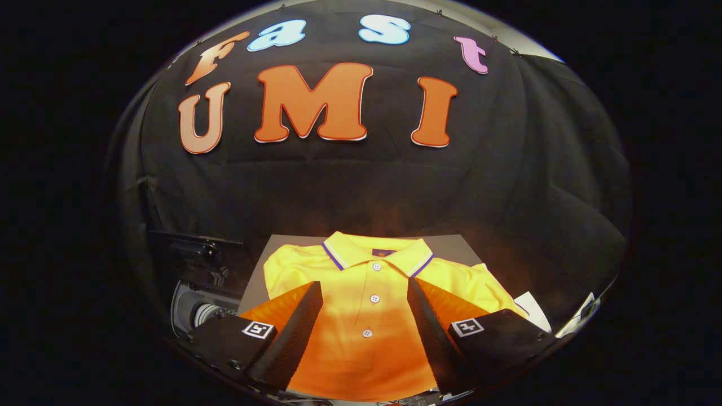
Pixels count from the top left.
Answer this for the image: the yellow polo shirt at x=369, y=282 closer to the camera than the spot at x=467, y=185?
[a] Yes [b] No
a
Depth of the spot at x=254, y=288 from the viewer?
[a] 8.2 inches [b] 1.8 inches [c] 3.9 inches
a
Along the viewing direction, how far away is the spot at x=215, y=177?
[a] 6.8 inches [b] 3.7 inches [c] 12.3 inches [d] 22.4 inches
d
